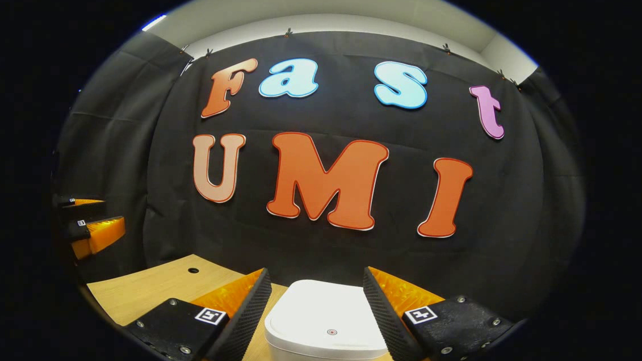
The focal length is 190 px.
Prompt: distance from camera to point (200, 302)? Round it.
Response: about 0.07 m

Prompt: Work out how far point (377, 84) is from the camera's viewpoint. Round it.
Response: about 0.49 m

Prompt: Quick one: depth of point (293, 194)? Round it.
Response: about 0.54 m

